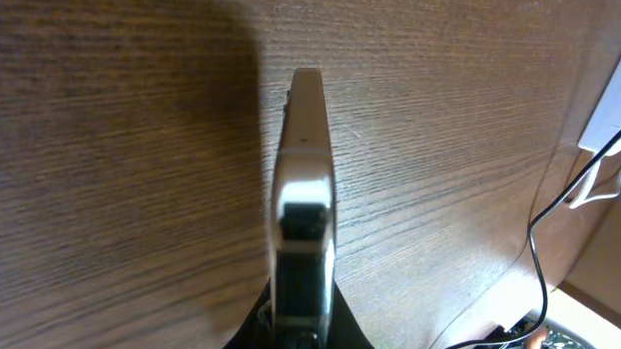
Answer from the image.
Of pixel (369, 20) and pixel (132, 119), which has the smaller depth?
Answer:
Closer: pixel (132, 119)
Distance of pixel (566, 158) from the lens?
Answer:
The camera is 0.322 metres from pixel (566, 158).
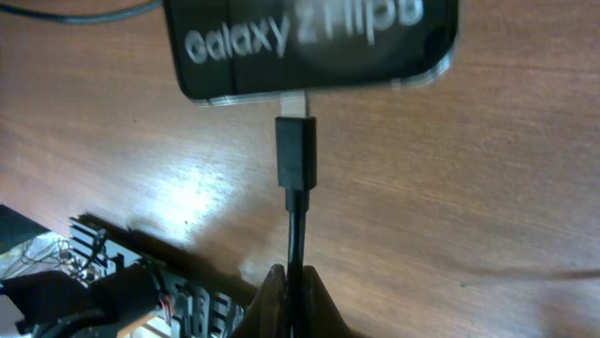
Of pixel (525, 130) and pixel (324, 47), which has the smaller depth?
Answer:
Closer: pixel (324, 47)
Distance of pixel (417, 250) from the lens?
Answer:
The camera is 0.251 metres from pixel (417, 250).
